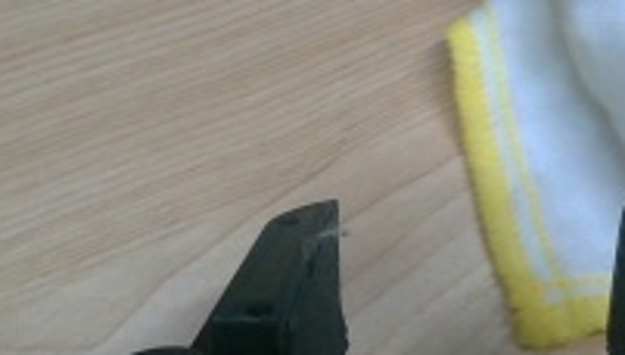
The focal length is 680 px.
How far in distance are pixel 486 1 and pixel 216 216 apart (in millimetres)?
80

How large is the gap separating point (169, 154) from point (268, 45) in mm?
37

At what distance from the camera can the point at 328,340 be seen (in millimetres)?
90

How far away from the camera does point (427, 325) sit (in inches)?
4.93

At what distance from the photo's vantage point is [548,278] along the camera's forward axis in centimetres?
12.7

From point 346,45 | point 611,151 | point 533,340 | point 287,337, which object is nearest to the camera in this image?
point 287,337

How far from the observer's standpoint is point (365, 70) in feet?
0.534

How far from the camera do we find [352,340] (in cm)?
12.5

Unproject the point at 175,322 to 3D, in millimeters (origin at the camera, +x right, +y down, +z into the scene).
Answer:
(-25, 28, 131)

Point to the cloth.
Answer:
(536,300)

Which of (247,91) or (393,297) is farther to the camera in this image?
(247,91)

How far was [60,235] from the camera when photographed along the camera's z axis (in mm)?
145

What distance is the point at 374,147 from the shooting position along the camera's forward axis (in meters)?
0.150

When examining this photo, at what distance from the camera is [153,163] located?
0.502 ft

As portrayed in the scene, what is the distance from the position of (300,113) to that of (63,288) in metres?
0.061

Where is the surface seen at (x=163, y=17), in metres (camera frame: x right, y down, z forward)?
(-0.036, -0.039, 0.178)

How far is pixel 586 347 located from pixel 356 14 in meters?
0.099

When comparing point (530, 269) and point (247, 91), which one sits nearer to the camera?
point (530, 269)
